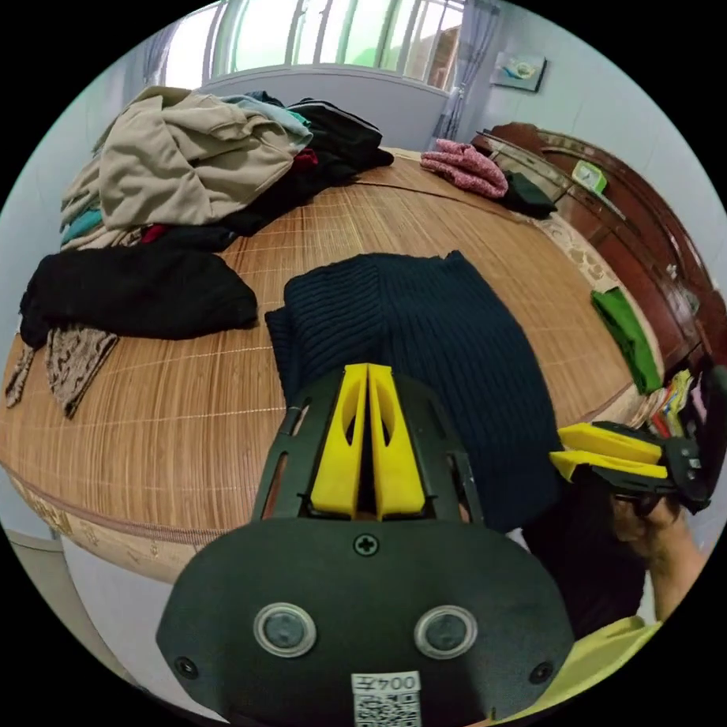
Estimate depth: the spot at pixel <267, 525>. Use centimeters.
4.7
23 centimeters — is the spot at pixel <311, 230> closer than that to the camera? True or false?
False
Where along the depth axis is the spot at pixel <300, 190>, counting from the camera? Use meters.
0.445
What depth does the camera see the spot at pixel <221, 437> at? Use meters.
0.195
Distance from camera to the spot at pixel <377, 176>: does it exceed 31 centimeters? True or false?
True
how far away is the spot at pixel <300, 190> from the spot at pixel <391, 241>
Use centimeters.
27.6
